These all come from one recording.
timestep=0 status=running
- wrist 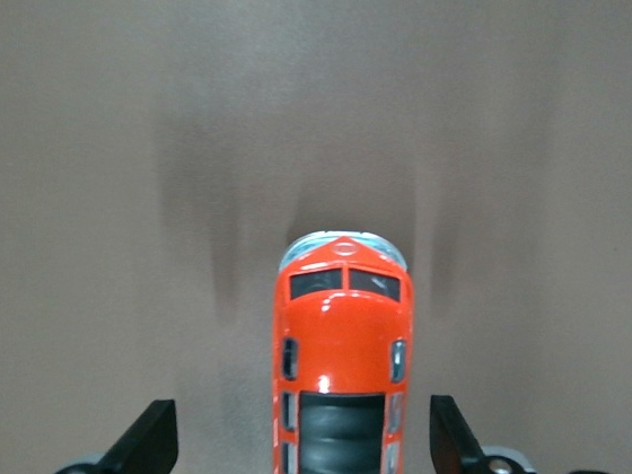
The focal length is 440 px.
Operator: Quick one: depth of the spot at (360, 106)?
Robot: 16.9 centimetres
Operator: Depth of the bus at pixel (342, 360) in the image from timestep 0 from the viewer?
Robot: 13.3 centimetres
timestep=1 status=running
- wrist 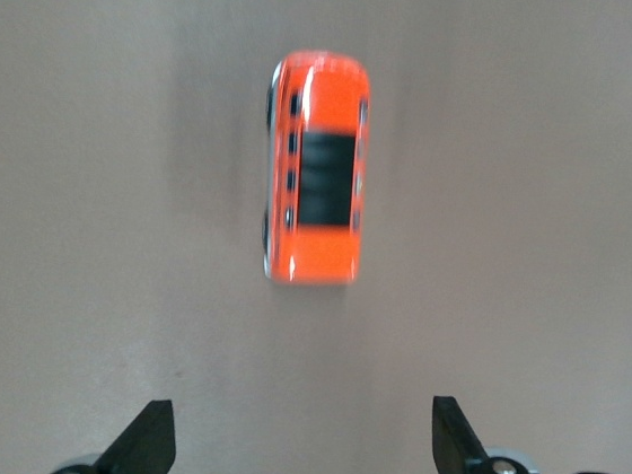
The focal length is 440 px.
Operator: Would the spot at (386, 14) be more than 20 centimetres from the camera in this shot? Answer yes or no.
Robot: yes
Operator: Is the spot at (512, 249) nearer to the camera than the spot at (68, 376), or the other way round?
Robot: the spot at (68, 376)
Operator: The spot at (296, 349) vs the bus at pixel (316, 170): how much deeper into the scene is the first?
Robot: 5.7 centimetres
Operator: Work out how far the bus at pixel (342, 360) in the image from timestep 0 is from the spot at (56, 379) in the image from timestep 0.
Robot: 13.7 centimetres
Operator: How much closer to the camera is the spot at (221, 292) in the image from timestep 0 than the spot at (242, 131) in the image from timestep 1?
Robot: 6.9 centimetres
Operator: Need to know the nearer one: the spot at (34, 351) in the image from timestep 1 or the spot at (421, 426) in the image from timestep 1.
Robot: the spot at (34, 351) in the image from timestep 1
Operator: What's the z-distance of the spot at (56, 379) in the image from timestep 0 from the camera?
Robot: 19.3 centimetres
